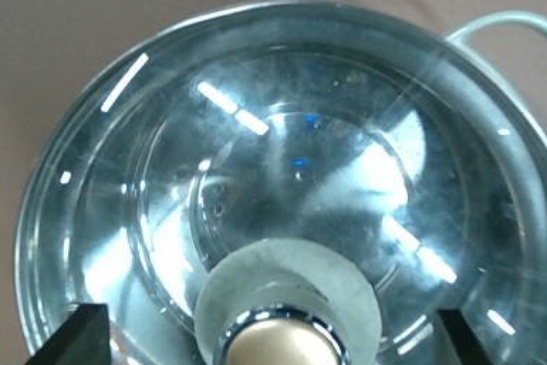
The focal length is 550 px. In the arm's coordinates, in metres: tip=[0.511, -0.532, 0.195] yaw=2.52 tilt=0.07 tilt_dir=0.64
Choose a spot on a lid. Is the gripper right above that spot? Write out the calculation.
Lid: pixel (289, 179)
Going straight down, the gripper lands at: (274, 328)
Error right in the image: about -0.005 m (measured in the arm's xy plane; from this camera angle, the point appears right of the landing spot)
Error up in the image: about 0.004 m
Image right, in the arm's axes = (cos(yaw), sin(yaw)) = (cos(2.52), sin(2.52)) = (-0.813, 0.582)
Image up, in the arm's axes = (-sin(yaw), cos(yaw)) = (-0.582, -0.813)
Move = error right * image right + error up * image up = -0.005 * (-0.813, 0.582) + 0.004 * (-0.582, -0.813) = (0.002, -0.006) m
New position = tip + move = (0.511, -0.532) + (0.002, -0.006) = (0.513, -0.538) m
Distance to move = sqrt(0.002^2 + (-0.006)^2) = 0.006 m
Lined up (within 0.02 m)? 0.006 < 0.02, so yes
